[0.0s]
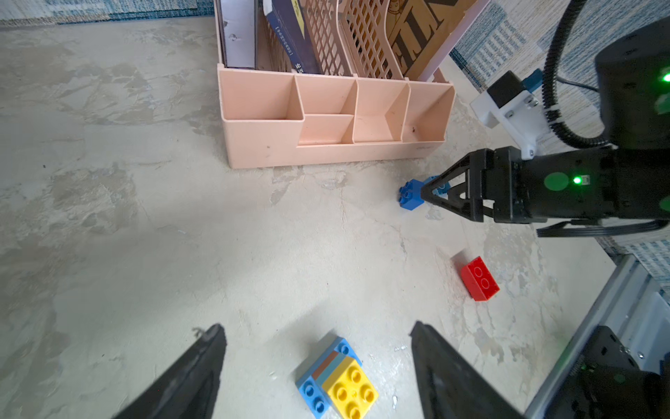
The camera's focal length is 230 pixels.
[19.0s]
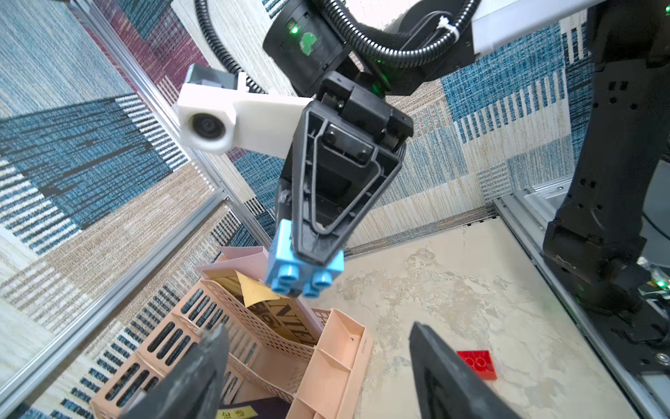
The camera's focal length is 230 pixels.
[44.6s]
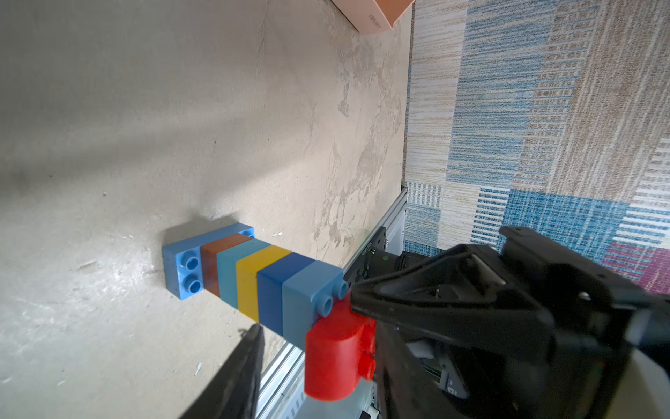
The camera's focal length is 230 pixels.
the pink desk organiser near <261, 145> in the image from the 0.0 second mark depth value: 26.6 cm
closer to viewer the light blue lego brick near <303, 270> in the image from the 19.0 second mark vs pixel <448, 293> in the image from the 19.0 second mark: the light blue lego brick near <303, 270> in the image from the 19.0 second mark
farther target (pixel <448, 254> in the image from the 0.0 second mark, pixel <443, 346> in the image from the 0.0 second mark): pixel <448, 254> in the image from the 0.0 second mark
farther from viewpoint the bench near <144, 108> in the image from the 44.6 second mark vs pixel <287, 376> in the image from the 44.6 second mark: pixel <287, 376> in the image from the 44.6 second mark
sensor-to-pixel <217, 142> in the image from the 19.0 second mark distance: 15.2 cm
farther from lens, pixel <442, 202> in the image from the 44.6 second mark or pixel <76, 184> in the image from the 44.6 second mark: pixel <442, 202> in the image from the 44.6 second mark
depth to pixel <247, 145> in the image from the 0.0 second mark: 26.1 cm
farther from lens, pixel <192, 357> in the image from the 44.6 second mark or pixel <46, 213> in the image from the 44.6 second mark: pixel <192, 357> in the image from the 44.6 second mark
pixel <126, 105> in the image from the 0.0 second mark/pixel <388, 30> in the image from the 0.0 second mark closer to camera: pixel <126, 105> in the image from the 0.0 second mark
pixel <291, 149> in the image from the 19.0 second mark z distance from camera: 15.5 cm
